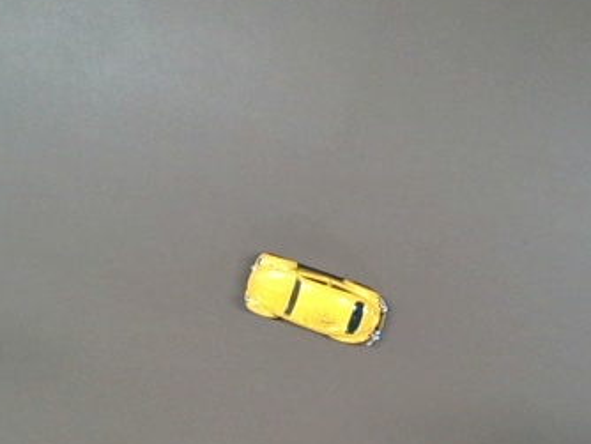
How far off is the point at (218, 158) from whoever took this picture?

21.7 inches

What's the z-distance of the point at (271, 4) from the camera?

21.5 inches

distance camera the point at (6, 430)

22.2 inches

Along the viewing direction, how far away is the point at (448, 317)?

21.4 inches

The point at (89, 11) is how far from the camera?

21.8 inches

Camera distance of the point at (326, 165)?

21.5 inches

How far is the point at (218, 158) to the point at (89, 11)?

6.0 inches

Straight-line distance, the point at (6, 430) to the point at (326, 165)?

13.8 inches

